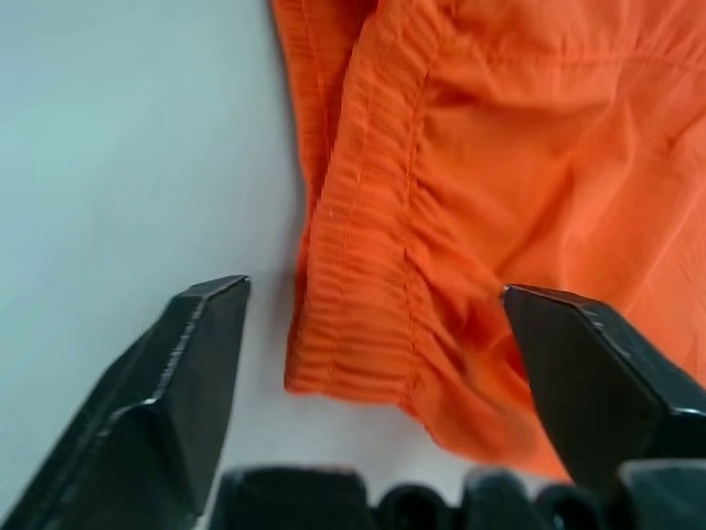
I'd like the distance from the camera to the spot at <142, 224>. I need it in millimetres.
The depth is 97 millimetres.
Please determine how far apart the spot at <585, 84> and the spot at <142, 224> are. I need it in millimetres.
Estimated: 118 millimetres.
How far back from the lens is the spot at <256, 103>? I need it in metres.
It's 0.109 metres away.
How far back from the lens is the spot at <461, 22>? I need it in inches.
About 3.9 inches.
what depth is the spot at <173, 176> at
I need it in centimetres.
Estimated at 9.9 centimetres.
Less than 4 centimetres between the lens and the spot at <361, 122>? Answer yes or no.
No.
